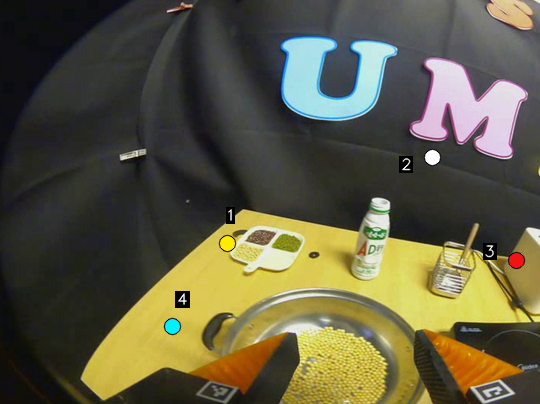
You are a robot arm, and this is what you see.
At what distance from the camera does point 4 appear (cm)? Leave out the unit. 37.2
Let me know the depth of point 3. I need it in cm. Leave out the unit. 35.5
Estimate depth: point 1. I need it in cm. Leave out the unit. 63.2
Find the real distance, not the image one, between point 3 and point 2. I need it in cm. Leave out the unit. 41.4
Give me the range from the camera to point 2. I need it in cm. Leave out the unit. 56.1
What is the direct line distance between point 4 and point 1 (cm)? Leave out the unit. 30.1
